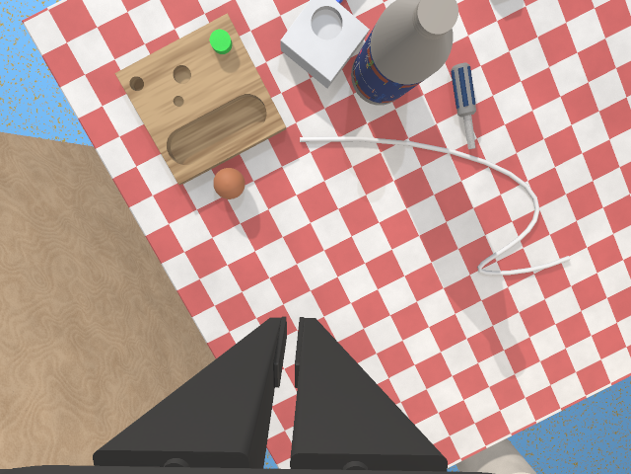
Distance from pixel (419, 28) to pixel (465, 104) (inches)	7.8 in
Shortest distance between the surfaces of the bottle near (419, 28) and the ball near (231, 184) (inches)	6.4 in
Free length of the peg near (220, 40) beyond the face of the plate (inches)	0.5 in
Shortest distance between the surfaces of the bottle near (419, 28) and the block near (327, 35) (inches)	0.2 in
